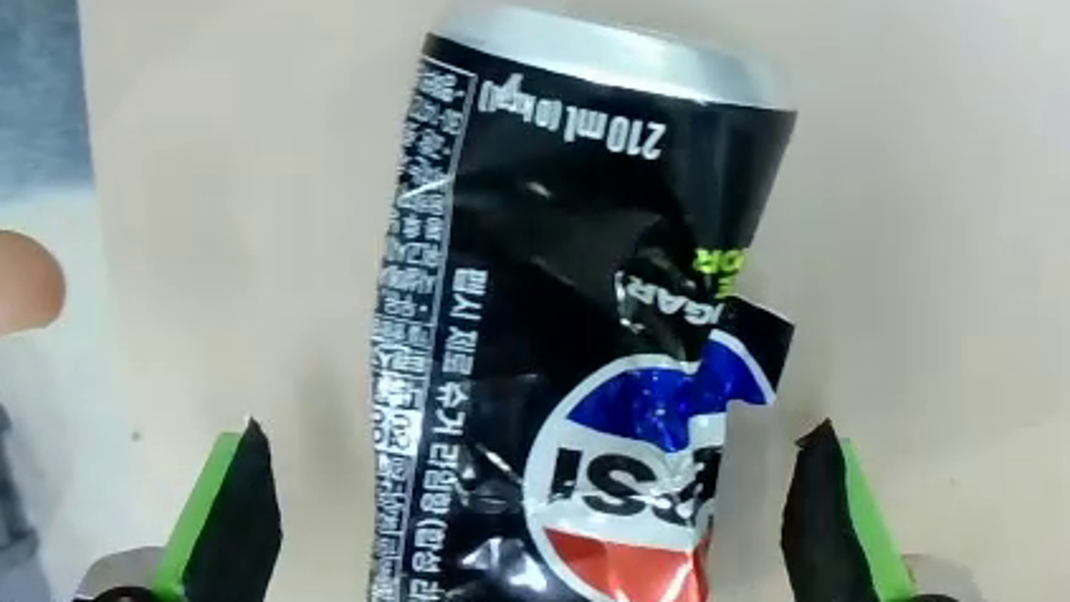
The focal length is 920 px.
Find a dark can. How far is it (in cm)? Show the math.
Pixel: (567, 347)
Edge pixels: (374, 366), (724, 420)
Size in the image = √((724 - 374)² + (420 - 366)²) = 354 px
Real size ≈ 4.4 cm
Depth = focal length · real size / size in the image = 920 · 4.4 / 354 = 11.4 cm
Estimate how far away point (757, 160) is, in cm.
10.4
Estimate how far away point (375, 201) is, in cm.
16.2
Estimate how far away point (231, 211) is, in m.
0.172
